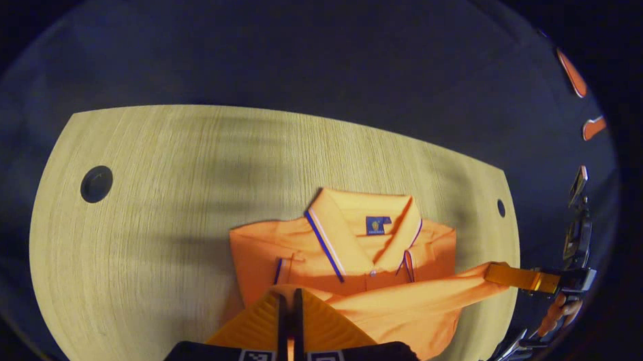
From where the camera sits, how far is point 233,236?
0.728ft

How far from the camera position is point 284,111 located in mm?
327

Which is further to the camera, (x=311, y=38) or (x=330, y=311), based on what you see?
(x=311, y=38)

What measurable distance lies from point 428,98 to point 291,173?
24.0 cm

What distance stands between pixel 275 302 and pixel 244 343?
46mm

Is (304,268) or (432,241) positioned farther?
(432,241)

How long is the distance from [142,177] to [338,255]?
279 mm

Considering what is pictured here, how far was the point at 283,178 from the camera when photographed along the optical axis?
0.28 meters

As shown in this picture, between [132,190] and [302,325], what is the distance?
0.876ft

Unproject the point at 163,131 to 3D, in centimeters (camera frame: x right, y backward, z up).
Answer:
(-22.3, -24.6, 8.8)

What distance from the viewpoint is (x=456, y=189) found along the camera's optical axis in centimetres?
39.8

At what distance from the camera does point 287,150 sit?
299 millimetres

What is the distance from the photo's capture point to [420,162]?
1.266ft

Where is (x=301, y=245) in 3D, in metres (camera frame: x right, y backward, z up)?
(-0.022, -0.243, -0.086)

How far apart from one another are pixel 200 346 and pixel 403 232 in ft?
0.96

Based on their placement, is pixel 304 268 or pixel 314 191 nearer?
pixel 304 268

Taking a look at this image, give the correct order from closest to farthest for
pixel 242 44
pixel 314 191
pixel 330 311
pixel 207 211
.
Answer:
pixel 330 311, pixel 242 44, pixel 207 211, pixel 314 191

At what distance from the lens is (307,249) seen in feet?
0.80

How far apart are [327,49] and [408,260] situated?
1.063 feet

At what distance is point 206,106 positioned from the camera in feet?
0.94

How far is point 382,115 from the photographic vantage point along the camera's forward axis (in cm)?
33.0

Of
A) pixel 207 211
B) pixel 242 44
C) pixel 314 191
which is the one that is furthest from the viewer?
pixel 314 191

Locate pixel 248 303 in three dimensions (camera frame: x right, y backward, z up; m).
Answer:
(-0.076, -0.192, -0.152)
